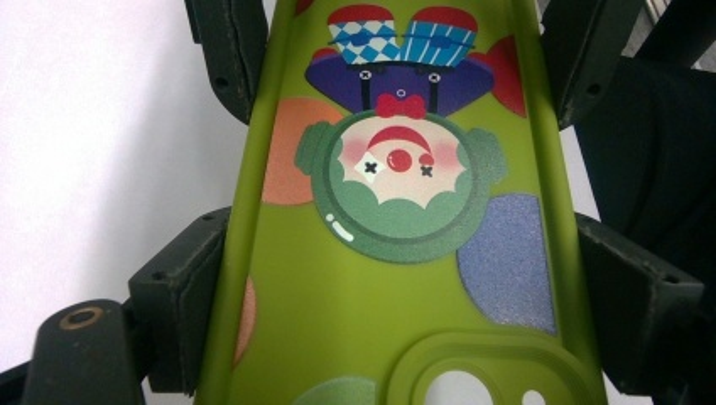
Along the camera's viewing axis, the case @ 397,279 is 0.07 metres out.
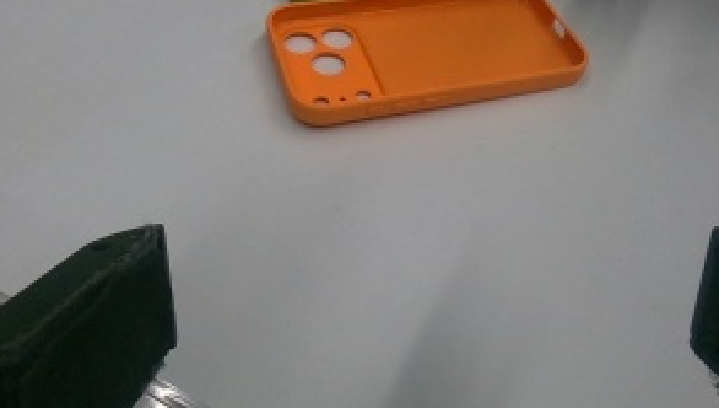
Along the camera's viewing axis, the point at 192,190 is 0.22 metres out.
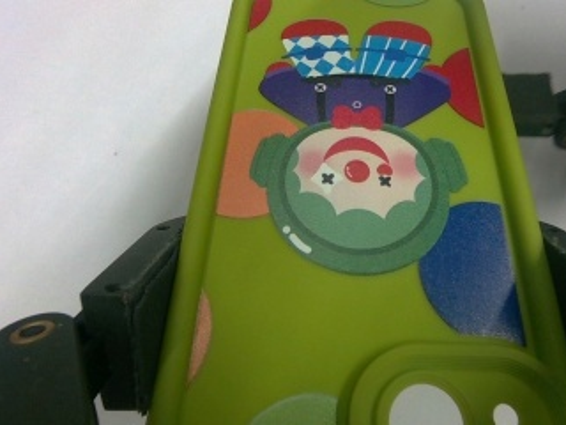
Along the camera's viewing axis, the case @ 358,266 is 0.07 metres out.
